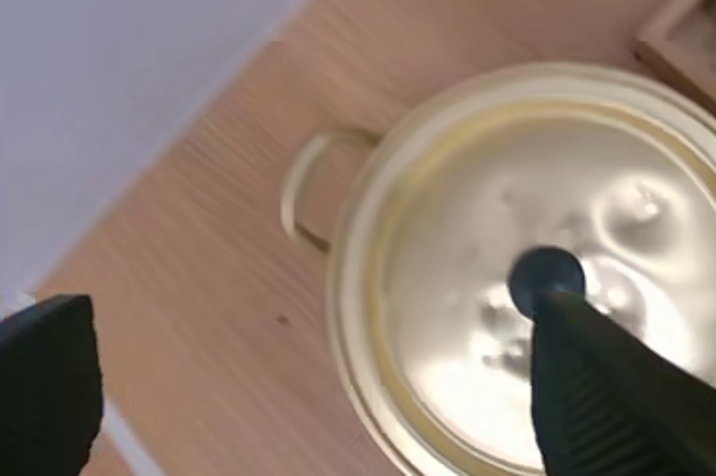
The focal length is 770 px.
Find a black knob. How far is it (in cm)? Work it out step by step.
Pixel: (548, 271)
Edges: (511, 292), (580, 263)
Span in the image = √((580 − 511)² + (292 − 263)²) = 75 px
True span ≈ 2.5 cm
Depth = focal length × true span / span in the image = 770 × 2.5 / 75 = 25.7 cm
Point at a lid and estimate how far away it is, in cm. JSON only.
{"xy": [591, 163], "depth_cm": 28.8}
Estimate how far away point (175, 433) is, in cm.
38.8
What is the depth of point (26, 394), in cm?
9.5
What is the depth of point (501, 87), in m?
0.299
